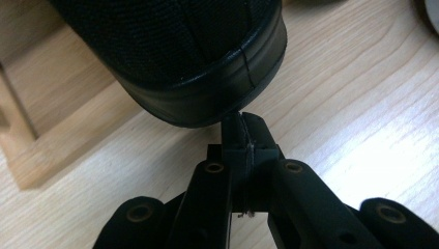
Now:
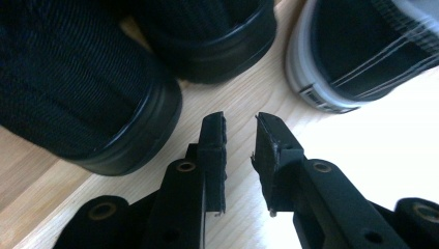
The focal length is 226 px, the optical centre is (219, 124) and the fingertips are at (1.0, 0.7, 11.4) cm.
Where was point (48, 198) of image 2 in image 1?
[107, 117]
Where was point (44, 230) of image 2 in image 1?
[98, 155]
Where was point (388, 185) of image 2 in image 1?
out of view
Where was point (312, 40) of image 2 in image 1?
out of view
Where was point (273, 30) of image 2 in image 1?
out of view
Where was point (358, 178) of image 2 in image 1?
out of view
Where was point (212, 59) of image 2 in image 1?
out of view
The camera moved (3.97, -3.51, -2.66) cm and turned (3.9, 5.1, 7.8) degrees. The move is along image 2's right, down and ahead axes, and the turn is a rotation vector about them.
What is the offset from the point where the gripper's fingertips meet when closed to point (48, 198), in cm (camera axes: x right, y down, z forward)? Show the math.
Match in image 1: (107, 117)
Lens distortion: small
Corrected for the turn = (107, 117) rotated by (-3.9, -5.1, -7.8) degrees = (82, 150)
Disparity in y = 150 − 198 = -48 px
Pixels from centre = 150 − 124 = 26 px
Depth = (focal length × move down − pixels from centre × move ahead) / disparity = (226 × (-3.51) − 26 × (-2.66)) / (-48) = (-793.26 − (-69.16)) / (-48) = -724.1 / (-48) = 15.1 cm
Right of the camera ≈ -11.6 cm
Down from the camera ≈ 5.0 cm
From the fingertips = (right, down, depth) − fingertips = (-11.6, 5.0, 15.1) − (1.0, 0.7, 11.4) = (-12.6, 4.3, 3.7) cm
Between the fingers? no
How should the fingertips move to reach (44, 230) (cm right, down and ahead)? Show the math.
Match in image 1: (98, 155)
Lens distortion: small
Corrected for the turn = (98, 155) rotated by (-3.9, -5.1, -7.8) degrees = (76, 192)
Disparity in y = 192 − 230 = -38 px
Pixels from centre = 192 − 124 = 68 px
Depth = (focal length × move down − pixels from centre × move ahead) / disparity = (226 × (-3.51) − 68 × (-2.66)) / (-38) = (-793.26 − (-180.88)) / (-38) = -612.38 / (-38) = 16.1 cm
Right of the camera ≈ -12.7 cm
Down from the camera ≈ 7.6 cm
From the fingertips = (right, down, depth) − fingertips = (-12.7, 7.6, 16.1) − (1.0, 0.7, 11.4) = (-13.7, 6.9, 4.7) cm
Between the fingers? no
